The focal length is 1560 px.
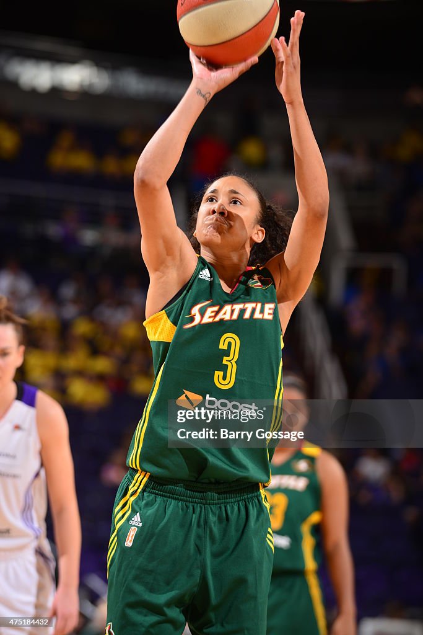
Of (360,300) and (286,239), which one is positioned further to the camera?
(360,300)

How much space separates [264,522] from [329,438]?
11.1m

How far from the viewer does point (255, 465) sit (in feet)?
16.3

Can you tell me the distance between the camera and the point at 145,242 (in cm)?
501

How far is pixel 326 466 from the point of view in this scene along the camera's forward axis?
27.8 feet

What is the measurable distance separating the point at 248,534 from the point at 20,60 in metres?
22.8

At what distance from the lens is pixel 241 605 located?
469 cm

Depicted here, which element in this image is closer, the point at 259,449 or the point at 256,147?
the point at 259,449

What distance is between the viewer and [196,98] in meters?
5.00

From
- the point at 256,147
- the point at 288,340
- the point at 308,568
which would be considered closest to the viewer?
the point at 308,568

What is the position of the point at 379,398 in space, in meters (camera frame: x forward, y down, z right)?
(18.95, 0.98, 2.05)

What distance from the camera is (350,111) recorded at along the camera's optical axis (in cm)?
2981

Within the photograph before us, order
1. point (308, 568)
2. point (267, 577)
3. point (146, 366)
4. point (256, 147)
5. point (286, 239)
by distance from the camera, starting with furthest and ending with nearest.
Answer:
point (256, 147) > point (146, 366) > point (308, 568) > point (286, 239) > point (267, 577)

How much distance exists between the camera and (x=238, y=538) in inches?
189

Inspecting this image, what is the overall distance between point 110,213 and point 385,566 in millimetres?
10289

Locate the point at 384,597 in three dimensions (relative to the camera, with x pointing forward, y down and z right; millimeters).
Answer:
(15000, 2693, 1670)

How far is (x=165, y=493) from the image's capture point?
483cm

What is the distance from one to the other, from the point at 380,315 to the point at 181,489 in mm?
17610

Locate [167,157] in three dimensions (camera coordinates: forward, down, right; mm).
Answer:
(4863, -498, -137)

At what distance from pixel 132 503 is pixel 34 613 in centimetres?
183

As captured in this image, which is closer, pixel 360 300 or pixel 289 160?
pixel 360 300

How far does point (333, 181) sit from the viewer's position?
27.8 metres

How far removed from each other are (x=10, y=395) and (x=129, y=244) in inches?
659
